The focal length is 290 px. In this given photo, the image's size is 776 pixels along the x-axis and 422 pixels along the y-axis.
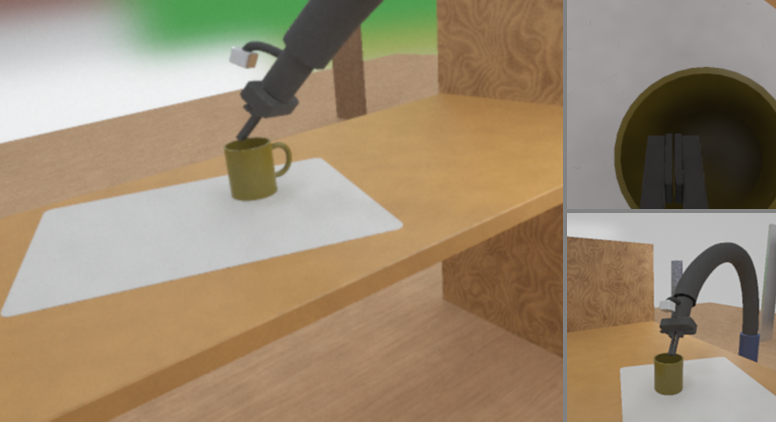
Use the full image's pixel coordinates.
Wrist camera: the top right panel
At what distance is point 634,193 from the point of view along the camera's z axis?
12.2 centimetres

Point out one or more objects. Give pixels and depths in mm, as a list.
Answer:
- mug (723,150): 189 mm

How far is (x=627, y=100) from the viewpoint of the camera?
0.21m

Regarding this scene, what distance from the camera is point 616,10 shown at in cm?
23.4

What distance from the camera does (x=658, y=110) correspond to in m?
0.15

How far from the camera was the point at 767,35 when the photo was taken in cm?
20.5

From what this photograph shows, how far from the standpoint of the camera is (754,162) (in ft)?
0.60
